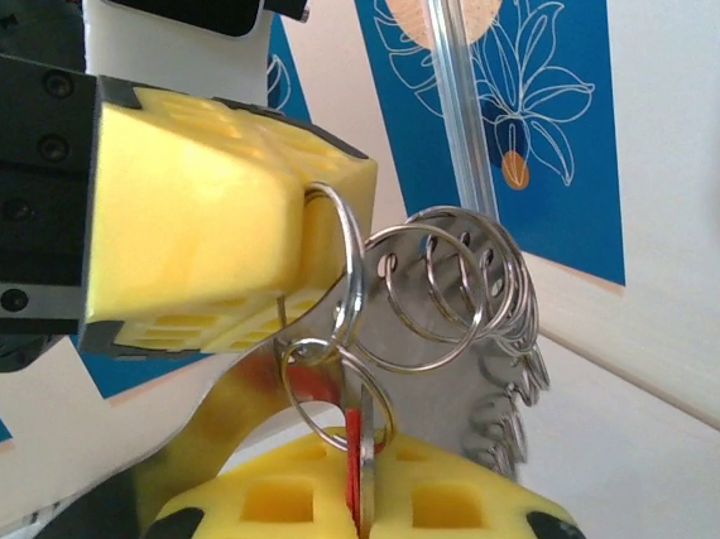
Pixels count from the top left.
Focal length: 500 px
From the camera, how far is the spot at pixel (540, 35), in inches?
24 inches
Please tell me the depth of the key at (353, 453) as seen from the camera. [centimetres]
7 centimetres
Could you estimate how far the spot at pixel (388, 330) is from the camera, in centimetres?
9 centimetres
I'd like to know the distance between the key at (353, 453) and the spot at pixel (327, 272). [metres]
0.03 metres
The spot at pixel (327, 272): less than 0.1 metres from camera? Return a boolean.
True
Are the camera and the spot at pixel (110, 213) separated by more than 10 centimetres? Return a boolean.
False
